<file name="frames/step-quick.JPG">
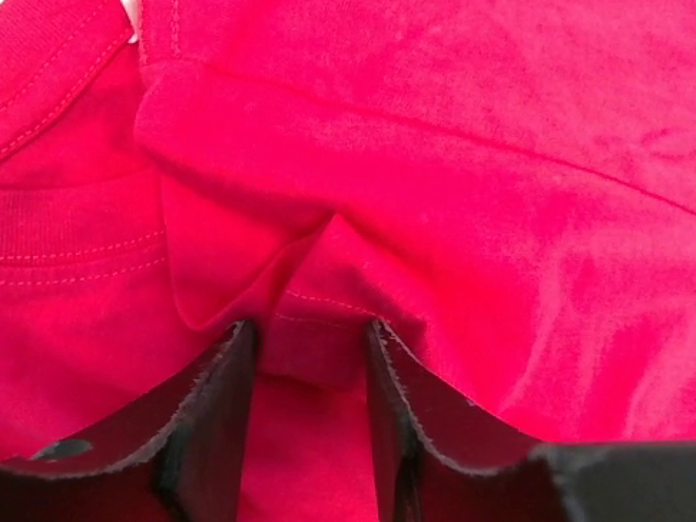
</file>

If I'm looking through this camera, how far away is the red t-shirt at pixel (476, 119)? 6.3 inches
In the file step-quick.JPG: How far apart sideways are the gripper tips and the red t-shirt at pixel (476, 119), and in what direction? right: 1.9 inches
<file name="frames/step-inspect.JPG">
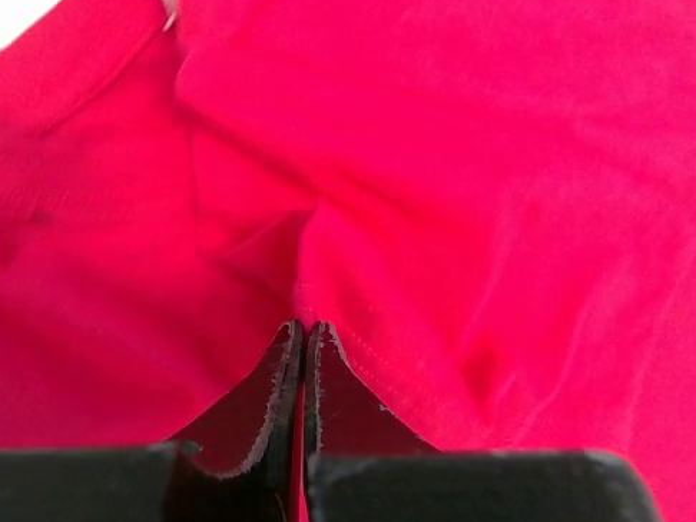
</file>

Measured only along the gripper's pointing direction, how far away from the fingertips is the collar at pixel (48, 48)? 2.9 inches
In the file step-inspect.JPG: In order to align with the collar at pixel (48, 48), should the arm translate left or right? left
